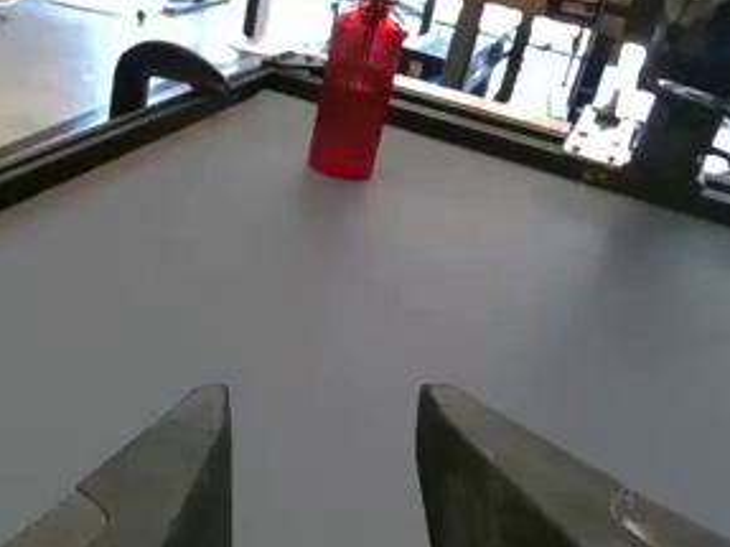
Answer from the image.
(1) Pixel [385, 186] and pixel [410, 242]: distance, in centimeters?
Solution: 9.0 cm
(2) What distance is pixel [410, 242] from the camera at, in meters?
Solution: 0.552 m
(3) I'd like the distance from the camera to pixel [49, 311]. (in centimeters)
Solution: 39.1 cm
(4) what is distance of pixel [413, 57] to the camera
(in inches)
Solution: 104.6 in
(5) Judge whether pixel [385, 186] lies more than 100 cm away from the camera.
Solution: no
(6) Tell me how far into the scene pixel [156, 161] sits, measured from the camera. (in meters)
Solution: 0.577 m
